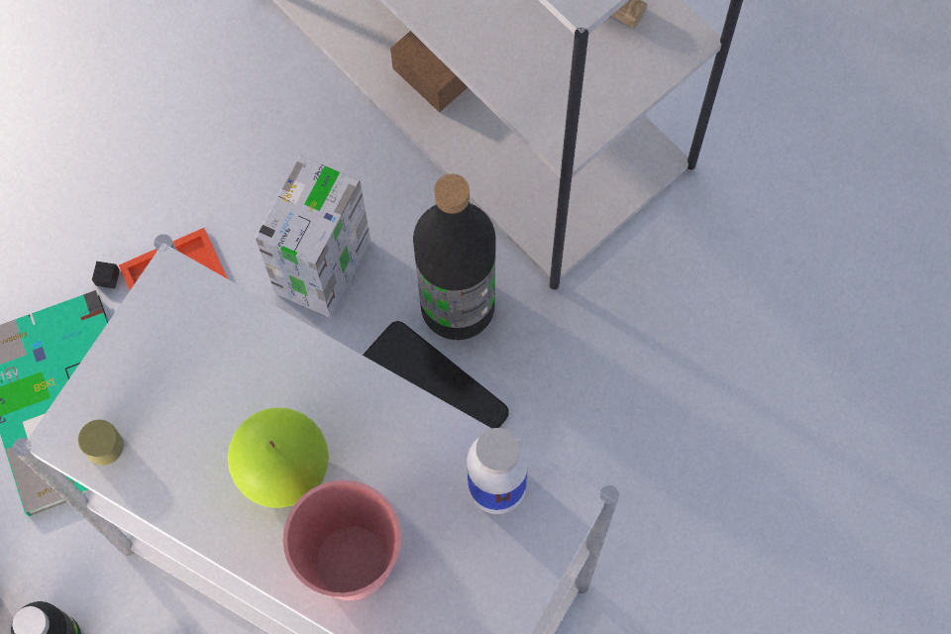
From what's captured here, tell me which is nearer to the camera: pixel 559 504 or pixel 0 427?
pixel 559 504

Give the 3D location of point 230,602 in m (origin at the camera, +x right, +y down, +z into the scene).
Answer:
(-0.234, 0.273, 1.634)

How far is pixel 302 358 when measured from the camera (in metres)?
1.31

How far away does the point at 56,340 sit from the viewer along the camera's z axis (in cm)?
171.9

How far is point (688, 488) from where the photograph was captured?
168.3 centimetres

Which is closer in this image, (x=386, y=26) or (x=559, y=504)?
(x=559, y=504)

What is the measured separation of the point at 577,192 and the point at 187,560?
1.903 feet

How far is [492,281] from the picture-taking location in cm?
164.1

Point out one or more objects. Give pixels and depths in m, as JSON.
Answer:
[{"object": "bottle", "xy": [497, 471], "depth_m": 1.168}, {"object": "box", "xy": [314, 236], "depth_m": 1.601}]

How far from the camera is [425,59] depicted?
176.9 centimetres

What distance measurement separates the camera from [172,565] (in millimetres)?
1646

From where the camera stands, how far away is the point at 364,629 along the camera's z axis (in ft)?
4.08

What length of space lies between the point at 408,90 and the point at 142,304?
22.43 inches

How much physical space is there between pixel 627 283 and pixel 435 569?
1.877 feet

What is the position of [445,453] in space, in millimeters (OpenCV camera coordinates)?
(-23, 102, 1285)

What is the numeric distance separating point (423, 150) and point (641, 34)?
1.108 feet

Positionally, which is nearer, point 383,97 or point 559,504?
point 559,504

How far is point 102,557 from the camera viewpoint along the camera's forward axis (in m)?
1.67
